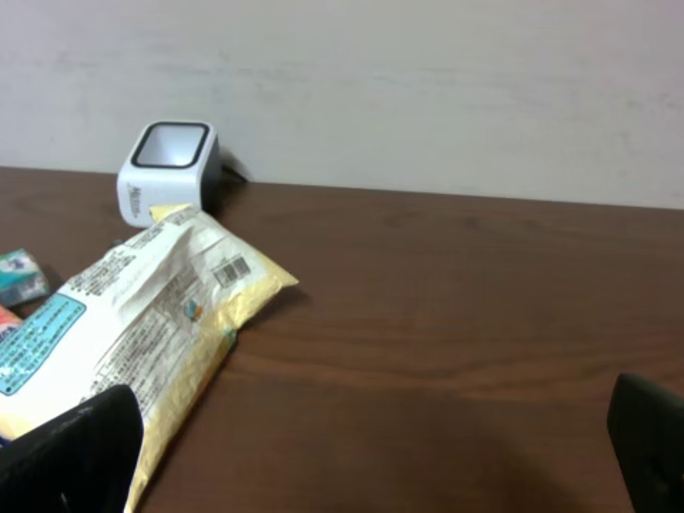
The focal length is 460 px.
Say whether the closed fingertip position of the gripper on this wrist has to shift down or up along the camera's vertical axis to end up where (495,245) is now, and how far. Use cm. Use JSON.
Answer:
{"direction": "up", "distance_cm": 4.6}

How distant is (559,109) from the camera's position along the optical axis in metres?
0.53

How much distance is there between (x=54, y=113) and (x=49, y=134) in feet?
0.11

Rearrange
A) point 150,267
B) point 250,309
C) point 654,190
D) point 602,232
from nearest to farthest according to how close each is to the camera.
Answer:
point 150,267 → point 250,309 → point 602,232 → point 654,190

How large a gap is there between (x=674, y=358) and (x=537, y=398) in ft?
0.41

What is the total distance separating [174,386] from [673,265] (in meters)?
0.48

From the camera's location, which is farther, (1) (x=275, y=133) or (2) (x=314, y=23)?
(1) (x=275, y=133)

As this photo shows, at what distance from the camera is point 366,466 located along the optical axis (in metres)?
0.27

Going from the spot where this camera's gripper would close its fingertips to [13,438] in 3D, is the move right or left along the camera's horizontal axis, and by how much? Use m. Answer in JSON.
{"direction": "left", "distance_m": 0.170}

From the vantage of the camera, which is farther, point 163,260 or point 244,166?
point 244,166

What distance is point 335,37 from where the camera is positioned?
524 millimetres

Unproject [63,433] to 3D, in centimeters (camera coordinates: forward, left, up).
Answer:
(7.5, 4.4, -2.8)

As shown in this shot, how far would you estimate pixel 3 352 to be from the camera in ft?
0.85

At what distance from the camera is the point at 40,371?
0.832 ft

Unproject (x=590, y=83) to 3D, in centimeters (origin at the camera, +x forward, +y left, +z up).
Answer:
(51.0, -28.4, 19.8)

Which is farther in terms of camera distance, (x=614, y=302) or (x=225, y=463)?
(x=614, y=302)

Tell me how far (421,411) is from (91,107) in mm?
564

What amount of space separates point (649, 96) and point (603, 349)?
1.107ft

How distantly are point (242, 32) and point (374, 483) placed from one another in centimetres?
49.2

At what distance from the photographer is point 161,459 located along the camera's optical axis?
0.27 meters

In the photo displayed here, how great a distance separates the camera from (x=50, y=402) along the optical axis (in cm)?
24.6

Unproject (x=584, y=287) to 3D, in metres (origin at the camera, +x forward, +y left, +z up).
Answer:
(0.421, -0.228, -0.029)

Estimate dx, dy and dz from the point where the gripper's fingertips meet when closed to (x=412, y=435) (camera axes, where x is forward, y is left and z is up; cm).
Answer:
(19.0, -4.0, -7.7)

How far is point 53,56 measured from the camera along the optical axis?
57.8cm

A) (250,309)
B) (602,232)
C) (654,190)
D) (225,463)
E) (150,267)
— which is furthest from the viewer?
(654,190)

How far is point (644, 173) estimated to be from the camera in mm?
554

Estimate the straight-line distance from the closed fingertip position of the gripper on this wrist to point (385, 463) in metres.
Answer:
0.20
